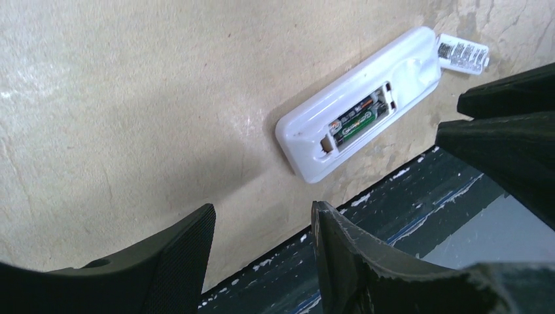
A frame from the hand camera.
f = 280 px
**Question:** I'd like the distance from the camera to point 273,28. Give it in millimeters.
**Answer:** About 156 millimeters from the camera.

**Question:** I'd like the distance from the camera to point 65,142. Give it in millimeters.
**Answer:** About 129 millimeters from the camera.

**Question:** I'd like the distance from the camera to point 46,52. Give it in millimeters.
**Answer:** About 117 millimeters from the camera.

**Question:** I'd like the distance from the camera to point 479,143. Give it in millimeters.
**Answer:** About 120 millimeters from the camera.

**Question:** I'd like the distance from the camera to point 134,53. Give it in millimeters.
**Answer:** About 131 millimeters from the camera.

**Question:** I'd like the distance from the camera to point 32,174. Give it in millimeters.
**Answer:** About 127 millimeters from the camera.

